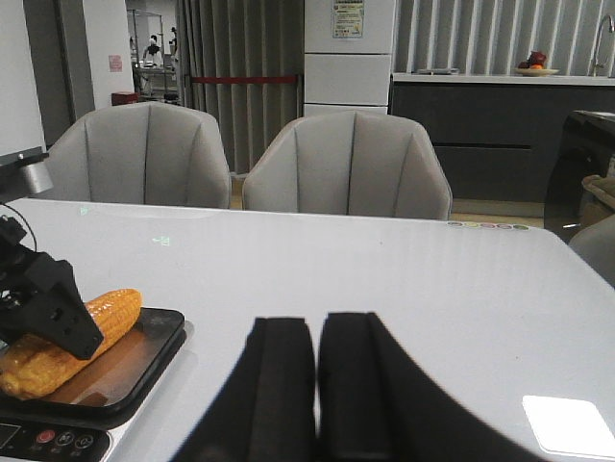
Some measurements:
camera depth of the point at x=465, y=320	54 cm
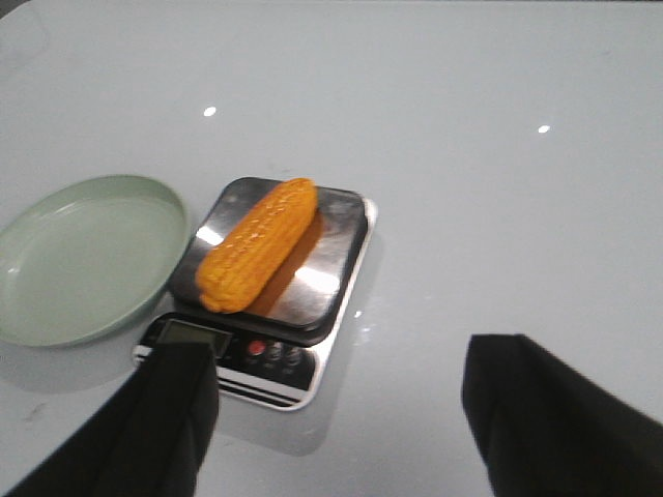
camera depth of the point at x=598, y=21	64 cm
